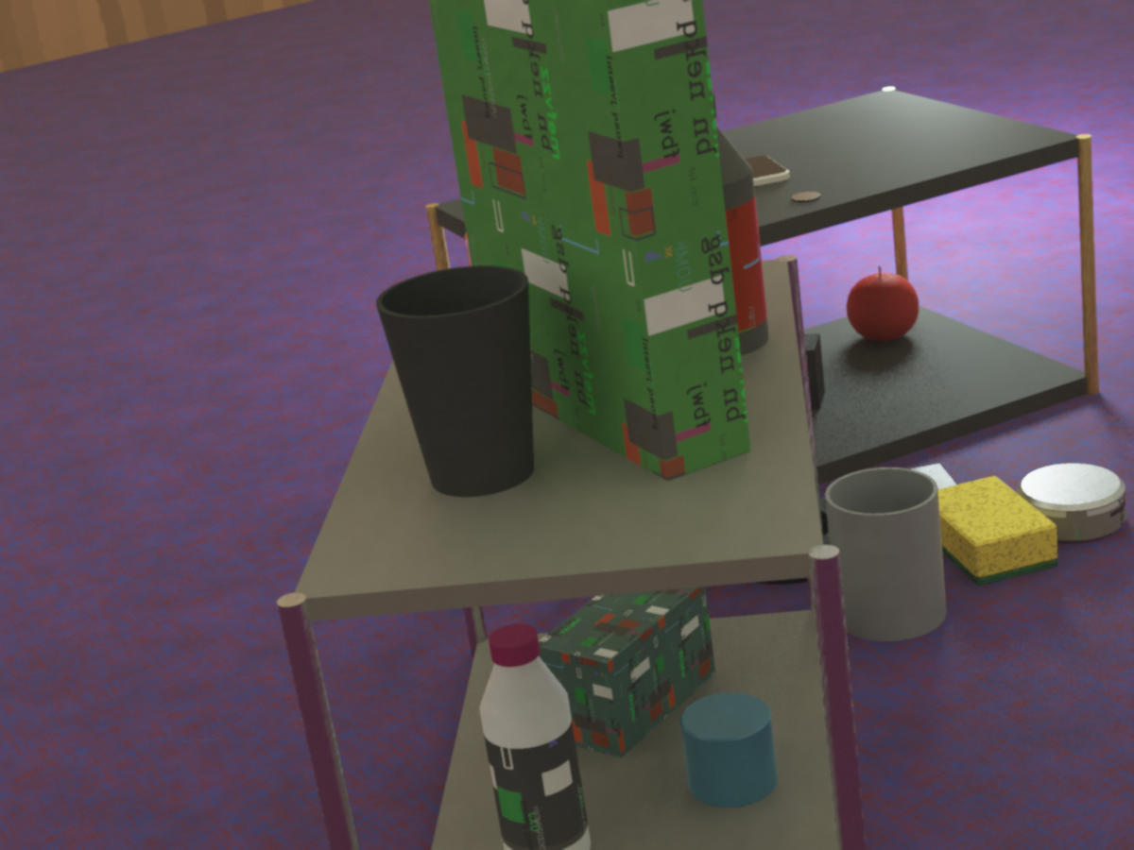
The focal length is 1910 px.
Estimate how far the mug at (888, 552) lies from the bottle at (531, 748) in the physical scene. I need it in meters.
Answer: 0.37 metres
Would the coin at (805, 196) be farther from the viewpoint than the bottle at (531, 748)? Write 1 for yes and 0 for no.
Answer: 1
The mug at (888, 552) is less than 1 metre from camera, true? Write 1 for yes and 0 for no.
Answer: 0
